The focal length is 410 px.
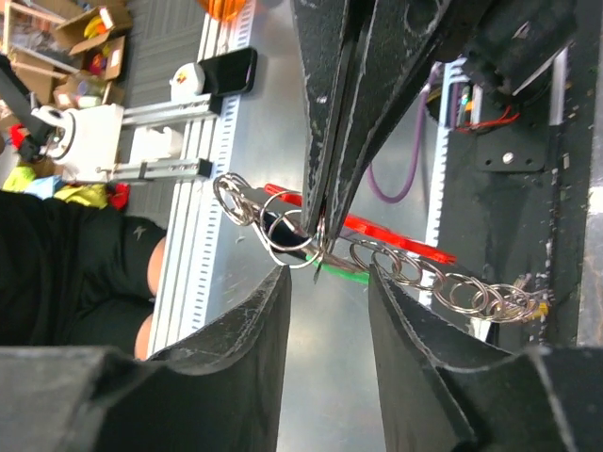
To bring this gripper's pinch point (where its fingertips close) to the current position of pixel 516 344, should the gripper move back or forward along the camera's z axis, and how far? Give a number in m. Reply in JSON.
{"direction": "forward", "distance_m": 0.238}

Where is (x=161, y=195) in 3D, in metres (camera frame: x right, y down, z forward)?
(-0.696, -0.154, 2.102)

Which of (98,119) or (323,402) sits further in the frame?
(98,119)

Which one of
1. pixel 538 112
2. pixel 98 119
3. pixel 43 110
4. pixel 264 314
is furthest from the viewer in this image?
pixel 98 119

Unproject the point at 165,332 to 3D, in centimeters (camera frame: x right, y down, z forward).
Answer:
(-22.4, 17.8, 69.2)

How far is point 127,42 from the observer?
2.506 m

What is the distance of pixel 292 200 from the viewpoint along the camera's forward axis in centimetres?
16.9

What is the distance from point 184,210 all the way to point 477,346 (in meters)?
0.679

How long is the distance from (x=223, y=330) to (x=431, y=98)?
1.512 feet

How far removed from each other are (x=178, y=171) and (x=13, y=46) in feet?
8.256

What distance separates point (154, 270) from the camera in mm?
803

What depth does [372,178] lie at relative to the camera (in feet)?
1.670

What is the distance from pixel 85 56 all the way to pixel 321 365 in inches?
108.43

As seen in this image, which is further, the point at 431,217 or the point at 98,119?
the point at 98,119

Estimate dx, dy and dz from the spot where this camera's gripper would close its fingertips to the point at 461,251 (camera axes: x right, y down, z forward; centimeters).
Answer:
(16.4, 1.0, 28.0)

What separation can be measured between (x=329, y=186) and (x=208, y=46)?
2.318 ft

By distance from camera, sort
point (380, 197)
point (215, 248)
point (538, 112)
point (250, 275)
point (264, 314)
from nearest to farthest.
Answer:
point (264, 314) < point (538, 112) < point (380, 197) < point (250, 275) < point (215, 248)

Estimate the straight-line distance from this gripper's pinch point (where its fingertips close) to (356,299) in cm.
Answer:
36.2

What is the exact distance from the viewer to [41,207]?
908 millimetres

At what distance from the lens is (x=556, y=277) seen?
379mm

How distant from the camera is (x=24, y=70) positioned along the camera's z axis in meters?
2.544

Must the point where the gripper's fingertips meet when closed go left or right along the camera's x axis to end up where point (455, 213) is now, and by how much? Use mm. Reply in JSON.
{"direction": "right", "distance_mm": 161}

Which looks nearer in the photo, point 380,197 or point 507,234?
point 507,234

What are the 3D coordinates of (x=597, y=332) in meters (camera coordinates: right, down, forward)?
(0.273, 0.099, 0.350)

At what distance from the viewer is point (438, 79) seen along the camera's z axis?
47.6 cm

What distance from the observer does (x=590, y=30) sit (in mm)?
390

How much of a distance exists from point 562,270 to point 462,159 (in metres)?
0.155
